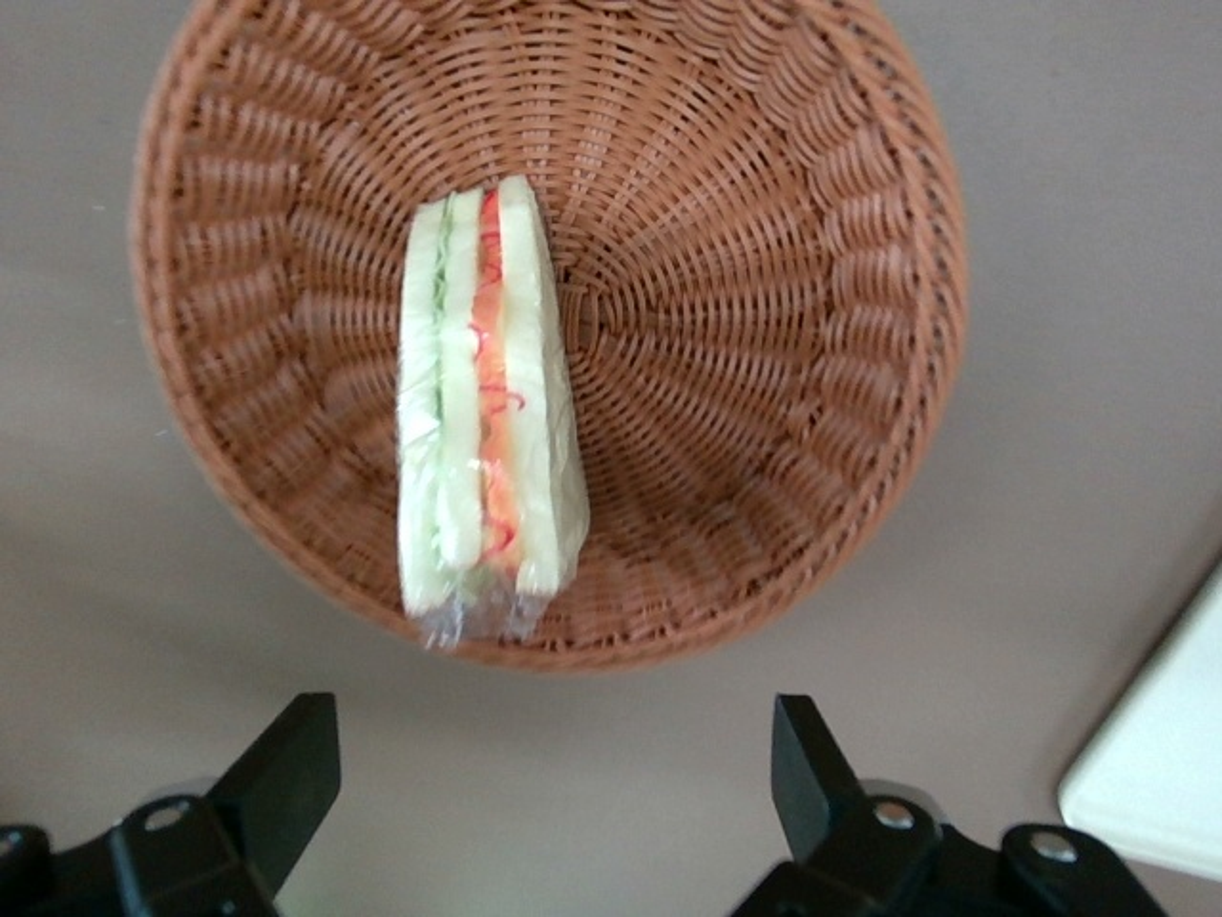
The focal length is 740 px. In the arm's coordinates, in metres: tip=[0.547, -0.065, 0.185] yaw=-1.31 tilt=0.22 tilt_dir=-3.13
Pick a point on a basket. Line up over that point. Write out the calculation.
Basket: pixel (736, 163)
Where the gripper would land: (607, 438)
Gap right in the image ~ 0.050 m
Gap up in the image ~ 0.112 m
Image right, in the arm's axes = (cos(yaw), sin(yaw)) = (cos(-1.31), sin(-1.31)) = (0.258, -0.966)
Image up, in the arm's axes = (-sin(yaw), cos(yaw)) = (0.966, 0.258)
Move = gap right * image right + gap up * image up = 0.050 * (0.258, -0.966) + 0.112 * (0.966, 0.258) = (0.121, -0.019) m
Target = tip + move = (0.547, -0.065) + (0.121, -0.019) = (0.668, -0.084) m
Length of the move = sqrt(0.121**2 + (-0.019)**2) = 0.122 m
Lined up to begin with (within 0.02 m)? 0.122 >= 0.02, so no
